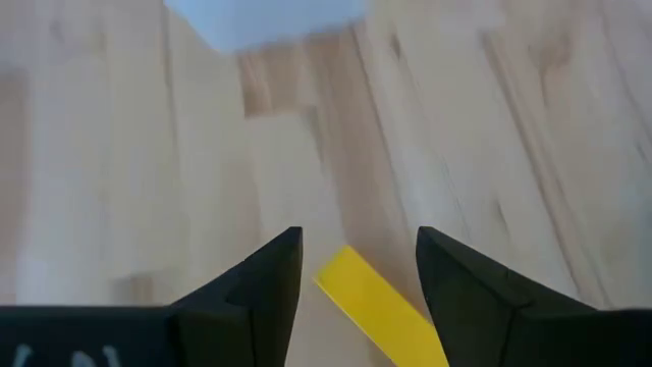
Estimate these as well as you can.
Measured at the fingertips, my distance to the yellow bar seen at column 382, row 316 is 69mm.
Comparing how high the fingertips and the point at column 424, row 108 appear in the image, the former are lower.
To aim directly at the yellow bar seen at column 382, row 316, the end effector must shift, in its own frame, down.
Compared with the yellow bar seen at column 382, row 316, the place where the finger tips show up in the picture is higher.
